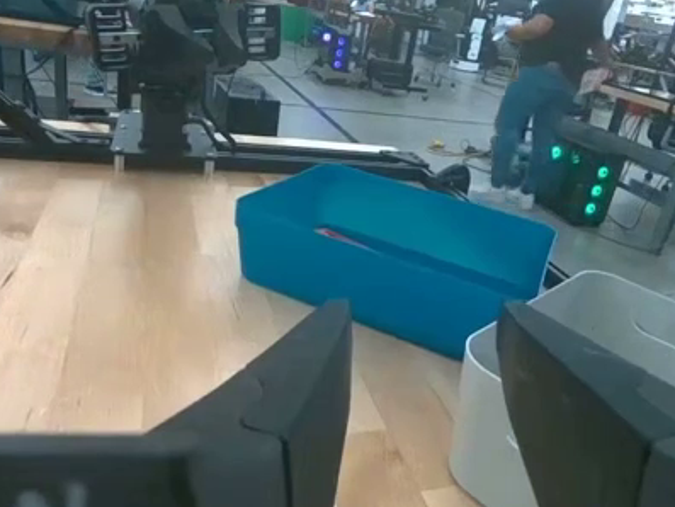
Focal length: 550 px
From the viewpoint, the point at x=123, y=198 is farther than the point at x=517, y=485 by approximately 32 centimeters.
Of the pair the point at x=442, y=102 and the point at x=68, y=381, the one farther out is the point at x=442, y=102.
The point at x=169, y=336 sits 40 centimeters from the camera.
